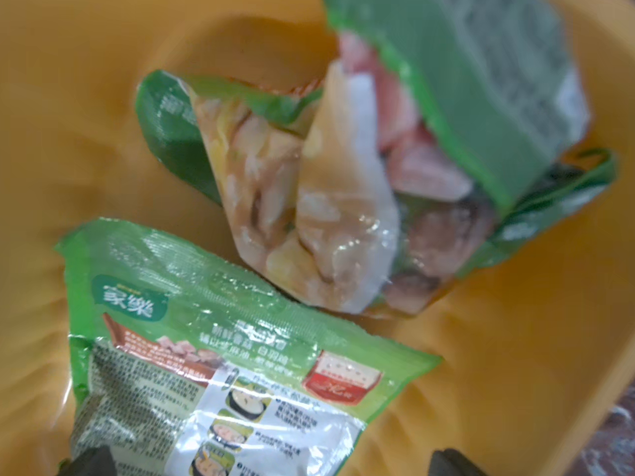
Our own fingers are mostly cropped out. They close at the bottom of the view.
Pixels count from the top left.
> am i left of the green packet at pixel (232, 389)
nope
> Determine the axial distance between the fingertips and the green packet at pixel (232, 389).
Approximately 3.2 cm.
